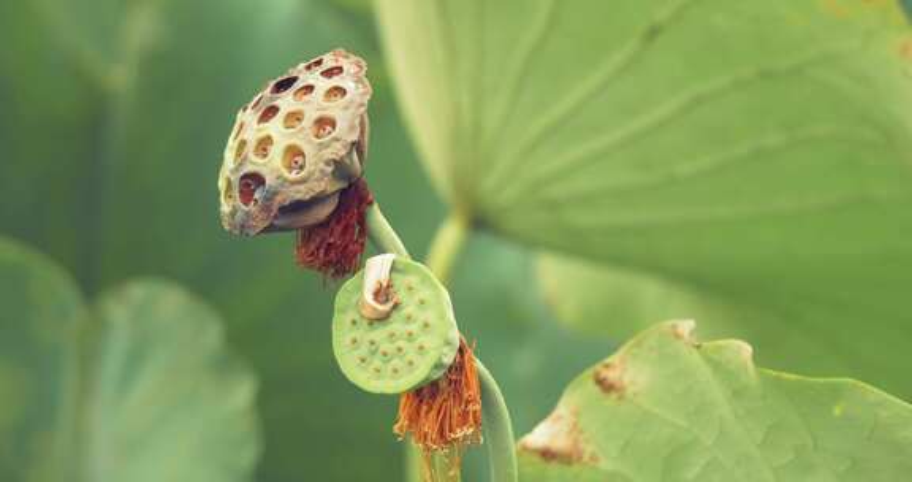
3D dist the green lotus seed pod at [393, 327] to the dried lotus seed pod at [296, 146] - 0.089 meters
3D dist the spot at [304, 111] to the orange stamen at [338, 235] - 0.057 meters
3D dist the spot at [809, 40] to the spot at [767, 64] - 0.041 meters
